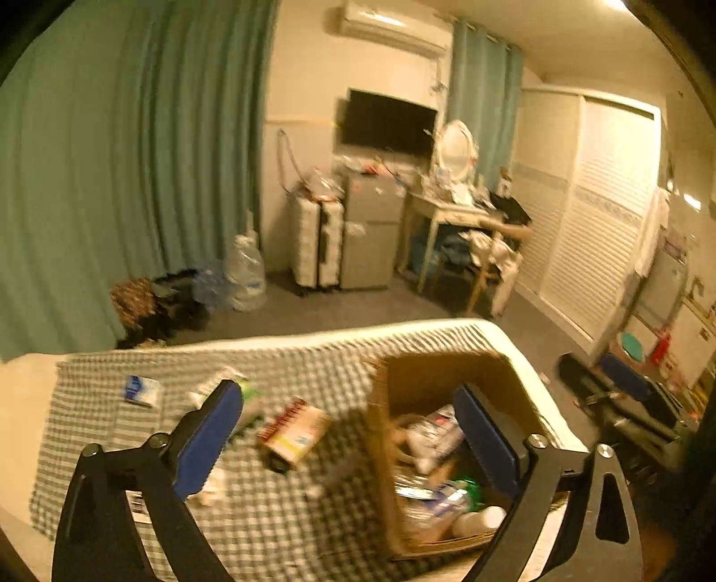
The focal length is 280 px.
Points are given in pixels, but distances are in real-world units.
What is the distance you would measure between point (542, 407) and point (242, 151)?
201.9cm

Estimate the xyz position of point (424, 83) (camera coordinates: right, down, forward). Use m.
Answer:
(0.590, -1.678, 1.526)

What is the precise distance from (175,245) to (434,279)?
6.376 feet

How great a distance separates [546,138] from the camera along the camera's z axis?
1.536 m

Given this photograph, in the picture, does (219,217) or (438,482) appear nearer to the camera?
(438,482)

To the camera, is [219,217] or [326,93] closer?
[326,93]

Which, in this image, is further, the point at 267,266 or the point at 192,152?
the point at 267,266

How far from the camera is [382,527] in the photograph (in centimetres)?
28.4

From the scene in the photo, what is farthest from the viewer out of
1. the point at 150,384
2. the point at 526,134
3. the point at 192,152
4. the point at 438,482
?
the point at 526,134

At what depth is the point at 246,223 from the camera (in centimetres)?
183.2

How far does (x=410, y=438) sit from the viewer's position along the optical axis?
37.6 centimetres

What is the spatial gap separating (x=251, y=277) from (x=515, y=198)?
2.309 meters

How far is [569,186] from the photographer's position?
4.839 ft

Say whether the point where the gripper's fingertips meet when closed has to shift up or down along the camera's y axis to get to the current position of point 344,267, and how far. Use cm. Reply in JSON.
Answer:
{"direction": "up", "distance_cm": 27.8}

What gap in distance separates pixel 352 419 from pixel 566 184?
2.326 meters

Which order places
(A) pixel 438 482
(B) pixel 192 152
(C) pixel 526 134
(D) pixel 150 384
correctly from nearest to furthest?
1. (A) pixel 438 482
2. (D) pixel 150 384
3. (B) pixel 192 152
4. (C) pixel 526 134

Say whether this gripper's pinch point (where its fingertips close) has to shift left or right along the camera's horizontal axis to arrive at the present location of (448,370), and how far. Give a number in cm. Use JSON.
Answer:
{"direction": "right", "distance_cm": 15.7}

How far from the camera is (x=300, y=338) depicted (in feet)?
1.919

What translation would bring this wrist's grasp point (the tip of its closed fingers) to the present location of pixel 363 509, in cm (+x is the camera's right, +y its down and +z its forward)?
(2.3, 25.0, 17.8)

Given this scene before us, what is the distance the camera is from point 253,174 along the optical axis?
5.467 feet

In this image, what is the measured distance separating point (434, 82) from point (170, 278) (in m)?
2.573

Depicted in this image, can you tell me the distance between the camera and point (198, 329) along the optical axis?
4.580ft

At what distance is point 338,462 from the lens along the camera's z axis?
1.214 feet

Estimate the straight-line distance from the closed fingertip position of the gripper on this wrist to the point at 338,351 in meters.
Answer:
0.436

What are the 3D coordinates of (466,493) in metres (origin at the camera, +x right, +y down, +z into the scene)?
(0.171, 0.268, 0.298)

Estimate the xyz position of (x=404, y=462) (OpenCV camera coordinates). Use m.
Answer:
(0.088, 0.240, 0.366)

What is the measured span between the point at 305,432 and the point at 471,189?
2.197 metres
